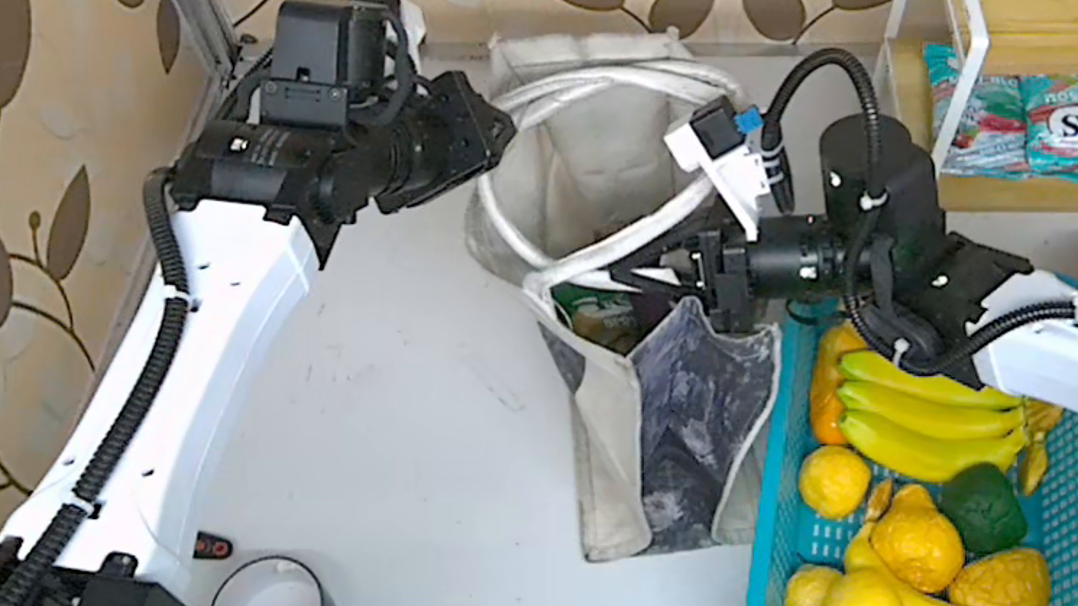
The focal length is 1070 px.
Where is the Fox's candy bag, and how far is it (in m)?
(1074, 127), 0.885 m
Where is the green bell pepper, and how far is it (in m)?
(983, 499), 0.833 m
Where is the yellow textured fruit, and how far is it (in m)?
(909, 530), 0.821 m
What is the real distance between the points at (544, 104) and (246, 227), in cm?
32.6
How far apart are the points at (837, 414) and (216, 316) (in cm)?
55.1
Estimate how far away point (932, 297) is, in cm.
65.3
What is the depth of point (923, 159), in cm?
64.3
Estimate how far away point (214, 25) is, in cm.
122.1
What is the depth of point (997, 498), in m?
0.834
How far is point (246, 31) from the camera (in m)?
1.255
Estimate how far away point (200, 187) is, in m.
0.534
